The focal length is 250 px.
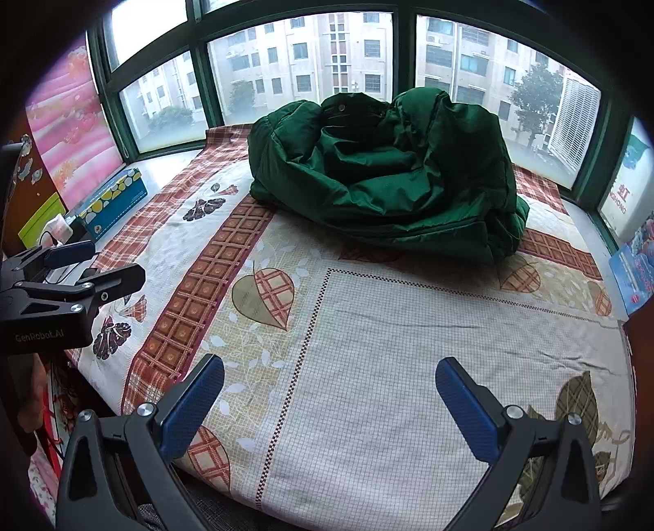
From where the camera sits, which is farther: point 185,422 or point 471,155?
point 471,155

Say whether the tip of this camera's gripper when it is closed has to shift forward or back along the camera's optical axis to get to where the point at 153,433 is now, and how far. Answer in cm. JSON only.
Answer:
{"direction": "back", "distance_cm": 7.3}

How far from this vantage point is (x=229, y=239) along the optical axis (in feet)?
1.25

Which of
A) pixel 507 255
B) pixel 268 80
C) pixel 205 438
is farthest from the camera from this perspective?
pixel 268 80

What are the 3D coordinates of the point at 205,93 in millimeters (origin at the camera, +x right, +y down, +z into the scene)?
(-400, -613, 570)

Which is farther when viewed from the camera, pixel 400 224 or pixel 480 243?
pixel 400 224

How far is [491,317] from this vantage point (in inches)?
10.33

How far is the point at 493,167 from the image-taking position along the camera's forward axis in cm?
24.1

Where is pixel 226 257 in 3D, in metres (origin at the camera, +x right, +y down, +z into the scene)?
(-0.155, -0.037, 0.357)

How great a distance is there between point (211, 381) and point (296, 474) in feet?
0.49

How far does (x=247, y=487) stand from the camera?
0.536ft

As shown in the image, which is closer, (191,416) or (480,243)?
(191,416)

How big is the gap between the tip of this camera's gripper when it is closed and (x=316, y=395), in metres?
0.12

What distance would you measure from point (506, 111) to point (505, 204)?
1.440ft

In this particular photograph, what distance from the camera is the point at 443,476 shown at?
0.16 metres

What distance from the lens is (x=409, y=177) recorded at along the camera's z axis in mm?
307

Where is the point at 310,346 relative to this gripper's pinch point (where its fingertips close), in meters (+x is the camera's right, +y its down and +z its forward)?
(-0.021, 0.033, 0.131)

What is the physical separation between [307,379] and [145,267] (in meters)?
0.35

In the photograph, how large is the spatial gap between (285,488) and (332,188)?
1.111ft

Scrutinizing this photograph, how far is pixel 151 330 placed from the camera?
0.28 meters

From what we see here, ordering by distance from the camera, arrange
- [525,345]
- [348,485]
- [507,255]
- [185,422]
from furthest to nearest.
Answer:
[507,255] > [525,345] > [348,485] > [185,422]

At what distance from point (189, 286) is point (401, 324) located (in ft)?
0.96

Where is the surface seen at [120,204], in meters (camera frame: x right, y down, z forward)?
(-0.589, -0.221, 0.502)

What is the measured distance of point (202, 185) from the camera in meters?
0.52

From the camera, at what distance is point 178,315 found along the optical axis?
293 millimetres

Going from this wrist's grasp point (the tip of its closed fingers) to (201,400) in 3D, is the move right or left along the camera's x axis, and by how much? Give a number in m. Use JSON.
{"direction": "left", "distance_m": 0.054}

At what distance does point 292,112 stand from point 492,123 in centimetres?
30.4
